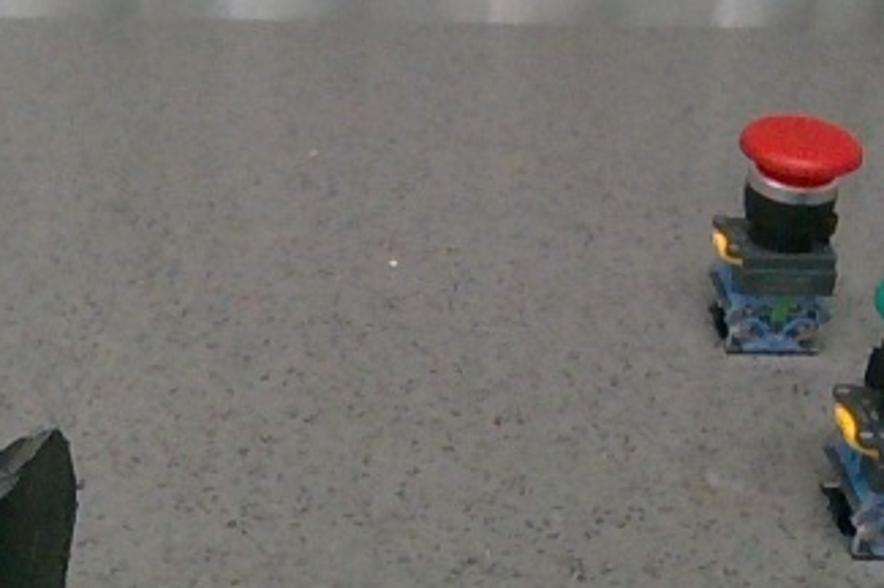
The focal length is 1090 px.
Measure the sideways offset of the red button from the jaws.
Answer: Right: 116 mm
Project the fingertip-to-red button vector onto the approach axis: how long is it?
Answer: 232 mm
